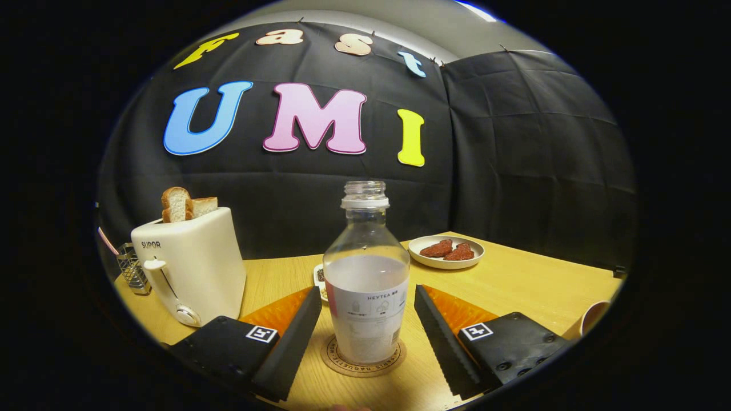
Q: Tell me the distance from the viewpoint to point x=421, y=228.
A: 32.9 inches
Q: Any idea how far point x=238, y=253 is from point x=457, y=131?
A: 47.3 inches
Q: distance from point x=256, y=282 to point x=525, y=268?
A: 23.5 inches
Q: how far apart point x=487, y=191 and point x=509, y=125
A: 18.3 inches
Q: how far away is point x=457, y=131 from the camera in this shot
A: 36.9 inches
Q: camera to point x=525, y=268 distance pls
A: 12.6 inches
Q: How far does point x=509, y=125 lie from the point of view of this shot?
A: 27.5 inches
Q: Which is the closer of the two, point x=487, y=191 or point x=256, y=282?
A: Point x=256, y=282
